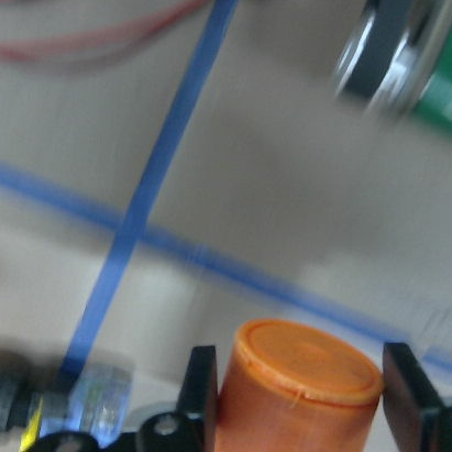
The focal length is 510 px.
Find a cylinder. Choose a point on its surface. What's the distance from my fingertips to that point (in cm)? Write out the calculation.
Where the fingertips would meet: pixel (297, 372), depth ≈ 16.0 cm
Cylinder: pixel (300, 390), depth ≈ 13.4 cm
Ahead = object depth − fingertip depth = 13.4 − 16.0 = -2.6 cm
Right of the fingertips ≈ -0.1 cm
Down from the fingertips ≈ -0.5 cm
Total distance = √(ahead² + right² + down²) = √((-2.6)² + (-0.1)² + (-0.5)²) = 2.6 cm
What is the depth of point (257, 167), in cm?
25.1
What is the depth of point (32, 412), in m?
0.24
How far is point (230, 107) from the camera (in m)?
0.25
